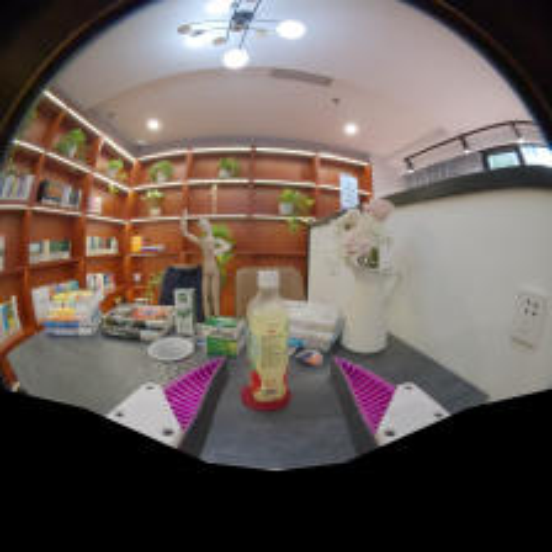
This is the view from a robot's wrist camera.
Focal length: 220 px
From this photo, how wide is the label seen at (269, 338)? (Unit: millimetres) Format: JSON Answer: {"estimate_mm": 56}
How far from the camera would you say the white dish seen at (171, 351) is? (Unit: millimetres) Format: JSON Answer: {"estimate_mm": 330}
Please estimate how far the red coaster seen at (267, 405) lies from the grey table seen at (272, 432). (Unit: millimetres) Format: JSON Answer: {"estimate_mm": 56}
